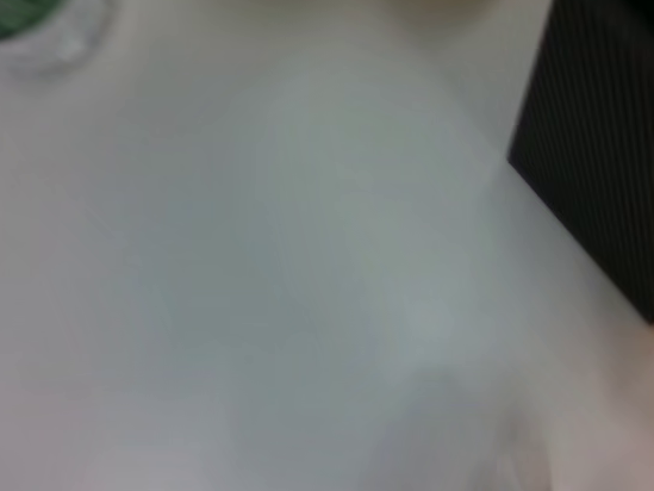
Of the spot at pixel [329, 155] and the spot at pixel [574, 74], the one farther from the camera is the spot at pixel [329, 155].
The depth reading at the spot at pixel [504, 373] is 9 in.
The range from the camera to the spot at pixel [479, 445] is 9 in.
